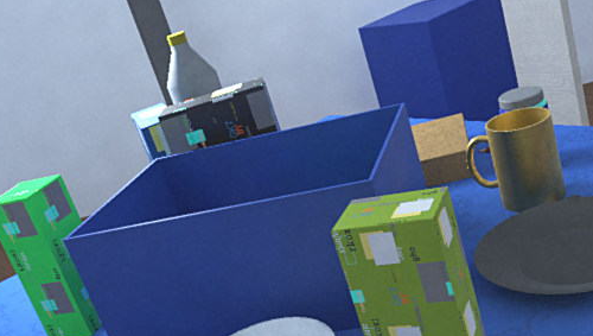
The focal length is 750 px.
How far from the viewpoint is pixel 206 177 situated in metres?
1.099

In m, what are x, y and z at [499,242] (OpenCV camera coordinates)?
(0.241, 0.088, 0.877)

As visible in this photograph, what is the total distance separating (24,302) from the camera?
1217 millimetres

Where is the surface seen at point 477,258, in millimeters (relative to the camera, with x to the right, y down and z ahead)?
(206, 102, 844)

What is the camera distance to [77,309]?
100.5 centimetres

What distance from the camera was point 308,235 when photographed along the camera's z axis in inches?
31.32

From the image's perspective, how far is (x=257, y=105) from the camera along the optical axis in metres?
1.107

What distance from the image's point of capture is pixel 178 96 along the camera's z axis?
127.4 centimetres

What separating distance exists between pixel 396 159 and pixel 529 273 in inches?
7.79

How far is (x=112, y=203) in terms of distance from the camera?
982 millimetres

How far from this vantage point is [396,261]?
616 millimetres

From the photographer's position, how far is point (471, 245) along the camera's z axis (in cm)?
92.6

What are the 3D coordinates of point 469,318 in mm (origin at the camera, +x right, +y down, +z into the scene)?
(150, 131, 641)
